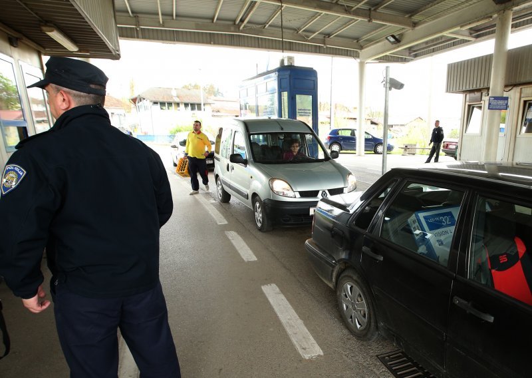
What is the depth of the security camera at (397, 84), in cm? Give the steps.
Opposite edges: (388, 84), (404, 84)
Physical span ~ 27.9 cm
Span in the image = 404 - 388 = 16 px
Focal length ~ 310 px
Depth = focal length * physical span / span in the image = 310 * 27.9 / 16 = 540.6 cm
